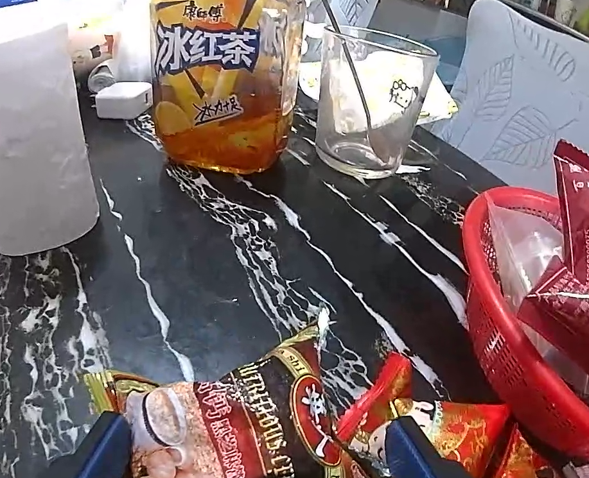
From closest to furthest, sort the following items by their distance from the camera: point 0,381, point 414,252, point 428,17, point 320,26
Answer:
point 0,381, point 414,252, point 320,26, point 428,17

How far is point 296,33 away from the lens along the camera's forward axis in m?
0.24

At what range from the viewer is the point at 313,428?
4.20 inches

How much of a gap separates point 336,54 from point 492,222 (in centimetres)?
15.7

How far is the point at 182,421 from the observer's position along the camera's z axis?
102 mm

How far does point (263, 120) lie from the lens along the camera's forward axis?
0.26m

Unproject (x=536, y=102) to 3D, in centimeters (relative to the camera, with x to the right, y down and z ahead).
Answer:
(38.0, -23.3, 51.4)

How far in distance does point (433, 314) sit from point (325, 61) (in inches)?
7.37

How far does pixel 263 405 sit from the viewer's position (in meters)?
0.11

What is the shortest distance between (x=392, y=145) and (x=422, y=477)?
253 millimetres

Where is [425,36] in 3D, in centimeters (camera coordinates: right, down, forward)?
(67.3, -105.3, 174.4)

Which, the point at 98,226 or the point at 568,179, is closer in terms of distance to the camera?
the point at 568,179

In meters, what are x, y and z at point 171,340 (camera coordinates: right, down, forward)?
(-0.056, 0.045, 0.169)

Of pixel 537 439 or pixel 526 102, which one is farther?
pixel 526 102

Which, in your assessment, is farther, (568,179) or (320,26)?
(320,26)

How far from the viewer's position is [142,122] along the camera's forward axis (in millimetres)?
348

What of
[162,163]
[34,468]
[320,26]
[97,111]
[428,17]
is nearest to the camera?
[34,468]

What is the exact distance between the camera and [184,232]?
0.23 metres

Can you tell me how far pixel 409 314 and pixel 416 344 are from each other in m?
0.02

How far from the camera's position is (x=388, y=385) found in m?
0.14

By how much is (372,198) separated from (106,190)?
0.19m

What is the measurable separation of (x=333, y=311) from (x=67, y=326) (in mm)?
134

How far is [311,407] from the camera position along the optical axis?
111 mm
